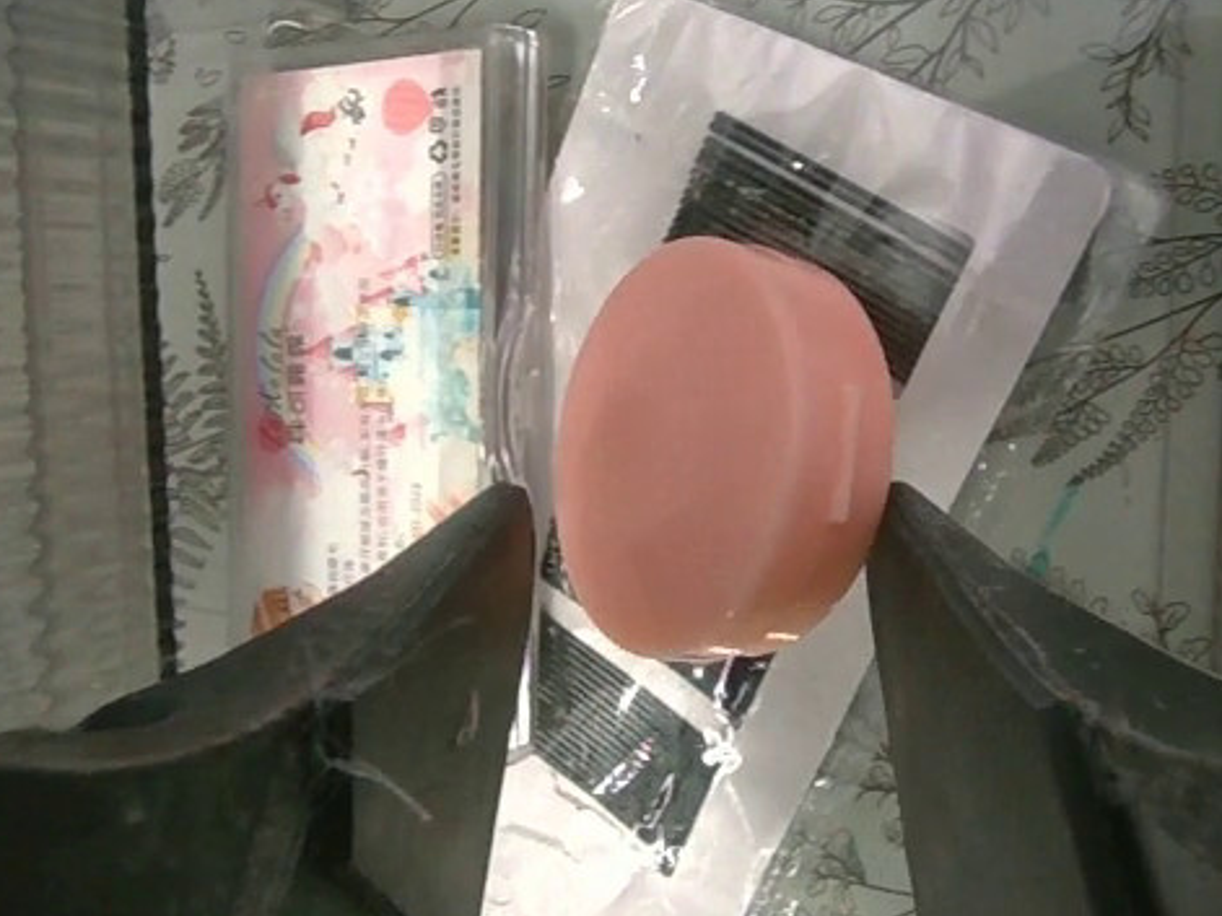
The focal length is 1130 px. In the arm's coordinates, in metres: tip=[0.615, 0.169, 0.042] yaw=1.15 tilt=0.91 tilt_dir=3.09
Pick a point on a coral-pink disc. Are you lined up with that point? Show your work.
Coral-pink disc: pixel (722, 434)
Where the gripper would land if lowered straight down: (697, 508)
Offset right in the picture ≈ 0.010 m
Offset up in the picture ≈ 0.011 m
Picture right, in the arm's axes = (cos(yaw), sin(yaw)) = (cos(1.15), sin(1.15)) = (0.408, 0.913)
Picture up, in the arm's axes = (-sin(yaw), cos(yaw)) = (-0.913, 0.408)
Move = offset right × picture right + offset up × picture up = 0.010 × (0.408, 0.913) + 0.011 × (-0.913, 0.408) = (-0.006, 0.014) m
New position = tip + move = (0.615, 0.169) + (-0.006, 0.014) = (0.609, 0.183) m
Length of the move = √((-0.006)² + 0.014²) = 0.015 m
Lined up (within 0.02 m)? 0.015 < 0.02, so yes
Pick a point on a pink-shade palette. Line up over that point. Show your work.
Pink-shade palette: pixel (369, 203)
Where the gripper would land if lowered straight down: (697, 508)
Offset right in the picture ≈ -0.061 m
Offset up in the picture ≈ 0.044 m
Picture right, in the arm's axes = (cos(yaw), sin(yaw)) = (cos(1.15), sin(1.15)) = (0.408, 0.913)
Picture up, in the arm's axes = (-sin(yaw), cos(yaw)) = (-0.913, 0.408)
Move = offset right × picture right + offset up × picture up = -0.061 × (0.408, 0.913) + 0.044 × (-0.913, 0.408) = (-0.065, -0.038) m
New position = tip + move = (0.615, 0.169) + (-0.065, -0.038) = (0.550, 0.131) m
Length of the move = √((-0.065)² + (-0.038)²) = 0.075 m
Lined up to begin with (within 0.02 m)? 0.075 ≥ 0.02, so no
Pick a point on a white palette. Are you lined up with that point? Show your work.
White palette: pixel (1010, 229)
Where the gripper would land if lowered straight down: (697, 508)
Offset right in the picture ≈ 0.036 m
Offset up in the picture ≈ 0.037 m
Picture right, in the arm's axes = (cos(yaw), sin(yaw)) = (cos(1.15), sin(1.15)) = (0.408, 0.913)
Picture up, in the arm's axes = (-sin(yaw), cos(yaw)) = (-0.913, 0.408)
Move = offset right × picture right + offset up × picture up = 0.036 × (0.408, 0.913) + 0.037 × (-0.913, 0.408) = (-0.019, 0.048) m
New position = tip + move = (0.615, 0.169) + (-0.019, 0.048) = (0.596, 0.217) m
Length of the move = √((-0.019)² + 0.048²) = 0.052 m
Lined up (within 0.02 m)? 0.052 ≥ 0.02, so no
